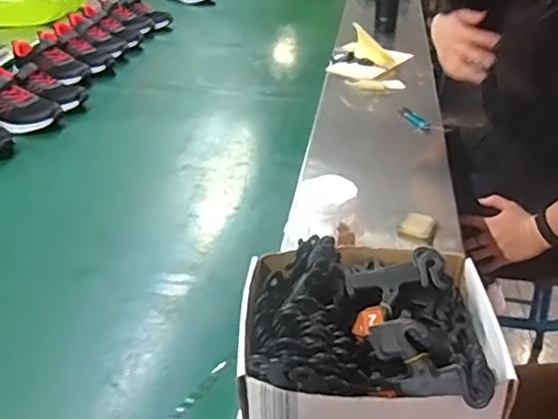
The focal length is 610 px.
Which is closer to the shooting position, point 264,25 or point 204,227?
point 204,227

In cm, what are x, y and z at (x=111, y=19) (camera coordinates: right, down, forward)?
(-46.0, -52.1, 165.3)

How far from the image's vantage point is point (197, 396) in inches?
24.65

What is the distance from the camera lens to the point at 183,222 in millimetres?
922

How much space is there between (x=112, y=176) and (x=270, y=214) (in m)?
0.332

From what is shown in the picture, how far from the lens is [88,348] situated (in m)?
0.719

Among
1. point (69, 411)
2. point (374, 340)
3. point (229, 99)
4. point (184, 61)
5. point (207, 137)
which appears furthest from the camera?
point (184, 61)

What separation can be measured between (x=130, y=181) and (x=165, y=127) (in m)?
0.211

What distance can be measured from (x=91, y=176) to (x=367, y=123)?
1.730ft

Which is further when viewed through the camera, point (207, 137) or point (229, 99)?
point (229, 99)

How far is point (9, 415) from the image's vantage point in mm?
634

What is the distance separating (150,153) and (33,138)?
9.49 inches

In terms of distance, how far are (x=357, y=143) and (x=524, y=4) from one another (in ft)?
1.278

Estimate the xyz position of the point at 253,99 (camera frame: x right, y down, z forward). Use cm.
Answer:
(-5.7, -24.7, 135.3)

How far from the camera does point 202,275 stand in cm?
78.8

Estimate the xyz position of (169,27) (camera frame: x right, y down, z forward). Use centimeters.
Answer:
(-33.3, -55.6, 184.2)

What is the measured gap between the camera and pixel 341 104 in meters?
1.223

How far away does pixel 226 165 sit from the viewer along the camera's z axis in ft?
3.493

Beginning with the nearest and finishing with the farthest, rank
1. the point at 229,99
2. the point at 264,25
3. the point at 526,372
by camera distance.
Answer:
the point at 526,372 → the point at 229,99 → the point at 264,25

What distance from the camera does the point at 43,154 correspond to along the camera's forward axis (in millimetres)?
1118

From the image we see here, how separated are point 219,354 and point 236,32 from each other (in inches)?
51.80

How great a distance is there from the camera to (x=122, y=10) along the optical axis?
172.5cm

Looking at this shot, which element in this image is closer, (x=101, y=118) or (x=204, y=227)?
(x=204, y=227)
